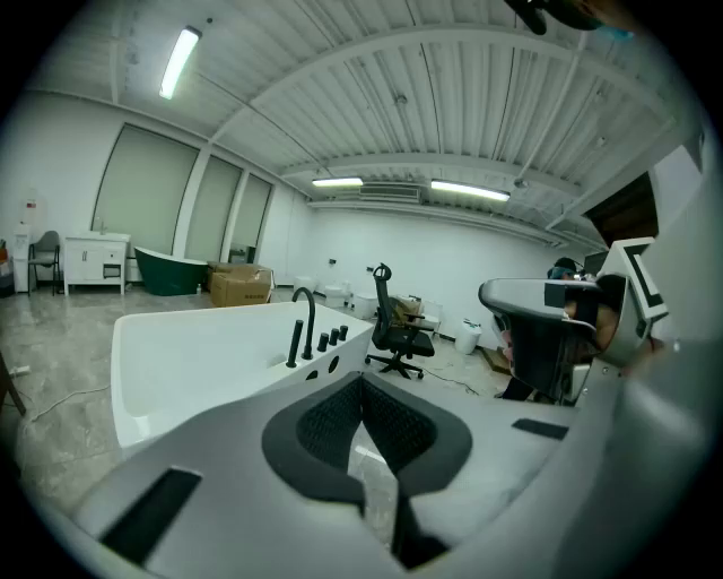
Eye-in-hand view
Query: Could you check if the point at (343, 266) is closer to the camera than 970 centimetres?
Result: yes
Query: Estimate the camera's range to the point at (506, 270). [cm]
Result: ~285.6 centimetres
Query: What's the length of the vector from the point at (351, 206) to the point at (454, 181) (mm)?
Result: ~2457 millimetres
